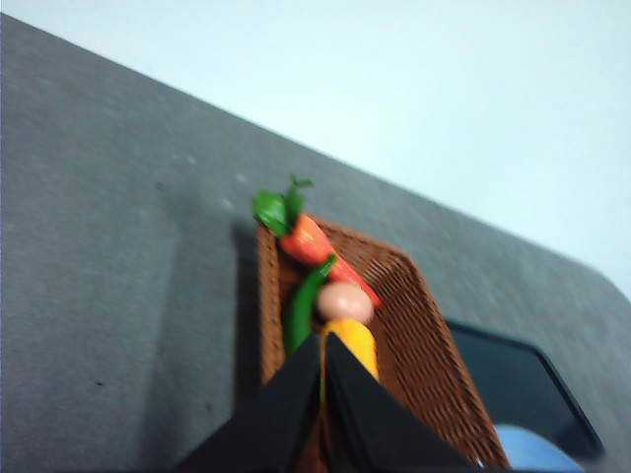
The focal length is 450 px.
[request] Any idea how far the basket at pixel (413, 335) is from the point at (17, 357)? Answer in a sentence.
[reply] The 3D distance between the basket at pixel (413, 335) and the point at (17, 357) comes to 332 mm.
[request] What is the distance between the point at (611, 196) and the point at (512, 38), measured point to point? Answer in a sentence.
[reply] The direct distance between the point at (611, 196) and the point at (512, 38) works out to 468 mm.
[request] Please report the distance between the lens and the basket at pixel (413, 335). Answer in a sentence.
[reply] The basket at pixel (413, 335) appears at a camera distance of 453 mm.
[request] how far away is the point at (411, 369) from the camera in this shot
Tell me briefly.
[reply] The point at (411, 369) is at a depth of 429 mm.
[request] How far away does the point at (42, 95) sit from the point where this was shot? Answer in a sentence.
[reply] The point at (42, 95) lies at roughly 524 mm from the camera.
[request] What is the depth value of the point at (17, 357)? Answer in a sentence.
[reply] The estimated depth of the point at (17, 357) from the camera is 289 mm.
